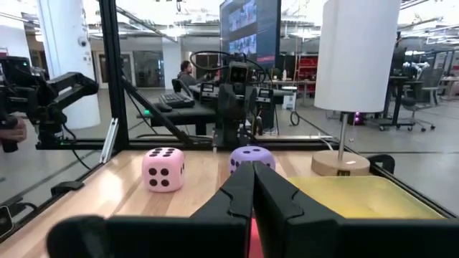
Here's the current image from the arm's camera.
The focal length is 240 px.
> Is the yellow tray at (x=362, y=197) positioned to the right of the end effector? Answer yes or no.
yes
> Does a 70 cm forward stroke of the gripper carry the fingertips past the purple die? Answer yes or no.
yes
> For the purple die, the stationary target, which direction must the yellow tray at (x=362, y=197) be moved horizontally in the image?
left
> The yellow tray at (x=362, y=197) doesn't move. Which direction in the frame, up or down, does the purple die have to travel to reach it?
down
